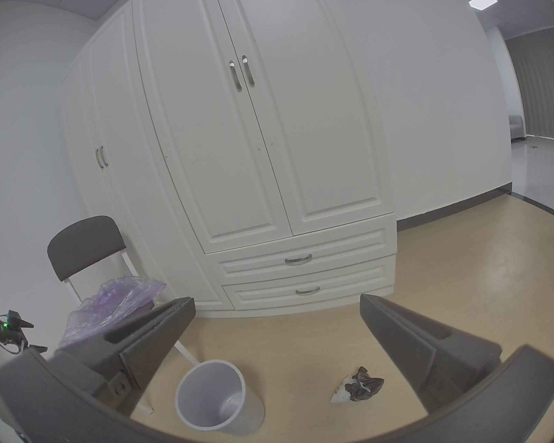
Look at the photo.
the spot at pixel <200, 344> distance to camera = 80 centimetres
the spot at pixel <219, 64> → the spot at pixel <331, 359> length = 115 centimetres
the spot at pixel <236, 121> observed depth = 53 centimetres
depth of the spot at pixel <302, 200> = 62 centimetres
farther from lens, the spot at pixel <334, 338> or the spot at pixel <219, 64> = the spot at pixel <334, 338>
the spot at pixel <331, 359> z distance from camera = 59 centimetres
